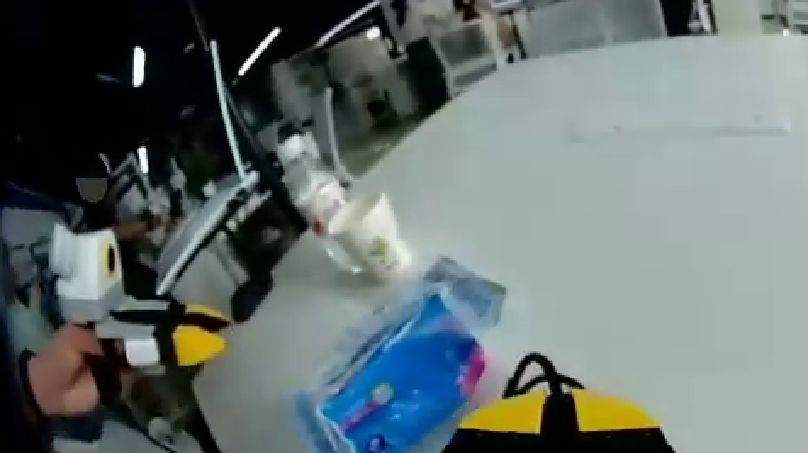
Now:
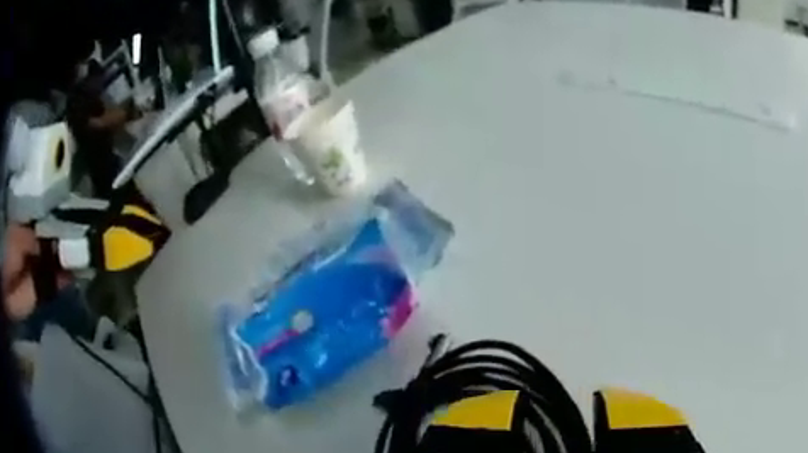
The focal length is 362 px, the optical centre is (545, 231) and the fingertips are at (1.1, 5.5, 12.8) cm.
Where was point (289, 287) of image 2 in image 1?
[363, 366]
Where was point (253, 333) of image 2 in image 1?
[338, 410]
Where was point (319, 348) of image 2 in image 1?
[403, 415]
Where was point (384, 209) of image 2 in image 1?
[440, 284]
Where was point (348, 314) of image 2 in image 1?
[425, 381]
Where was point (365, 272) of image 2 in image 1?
[436, 341]
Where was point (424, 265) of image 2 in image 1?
[486, 326]
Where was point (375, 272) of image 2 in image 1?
[445, 339]
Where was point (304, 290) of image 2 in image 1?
[381, 366]
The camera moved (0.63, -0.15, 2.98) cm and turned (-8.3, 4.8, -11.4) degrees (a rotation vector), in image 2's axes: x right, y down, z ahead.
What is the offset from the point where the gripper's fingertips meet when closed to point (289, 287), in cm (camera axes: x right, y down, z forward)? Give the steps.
In image 1: (363, 366)
Lens distortion: too large to triangulate
Depth by eye ≈ 18.9 cm
Right of the camera ≈ -16.6 cm
Down from the camera ≈ 3.7 cm
Offset = (right, down, depth) − fingertips = (-16.6, 3.7, 18.9) − (1.1, 5.5, 12.8) = (-17.7, -1.8, 6.1) cm
Would the fingertips close on that exact spot? no
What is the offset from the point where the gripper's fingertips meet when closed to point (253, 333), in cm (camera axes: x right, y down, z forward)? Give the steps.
In image 1: (338, 410)
Lens distortion: too large to triangulate
Depth by eye ≈ 16.6 cm
Right of the camera ≈ -18.5 cm
Down from the camera ≈ 6.5 cm
Offset = (right, down, depth) − fingertips = (-18.5, 6.5, 16.6) − (1.1, 5.5, 12.8) = (-19.6, 1.0, 3.8) cm
Would the fingertips close on that exact spot? no
